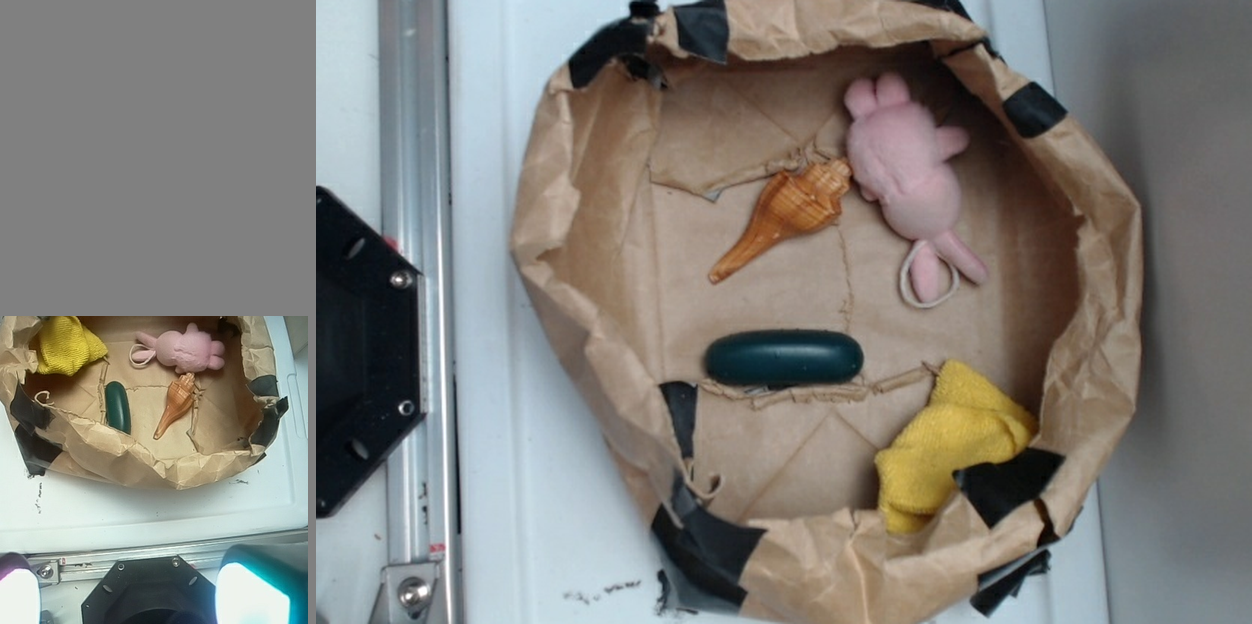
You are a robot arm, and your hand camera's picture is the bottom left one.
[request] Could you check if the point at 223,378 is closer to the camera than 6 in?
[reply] no
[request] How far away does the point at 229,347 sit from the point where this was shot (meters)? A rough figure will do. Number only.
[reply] 0.30
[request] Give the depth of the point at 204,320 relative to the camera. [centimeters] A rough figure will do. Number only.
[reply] 31
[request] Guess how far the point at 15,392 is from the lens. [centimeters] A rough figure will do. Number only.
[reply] 19
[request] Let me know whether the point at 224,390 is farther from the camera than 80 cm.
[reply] no
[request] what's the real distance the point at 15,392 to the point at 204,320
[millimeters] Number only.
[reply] 248
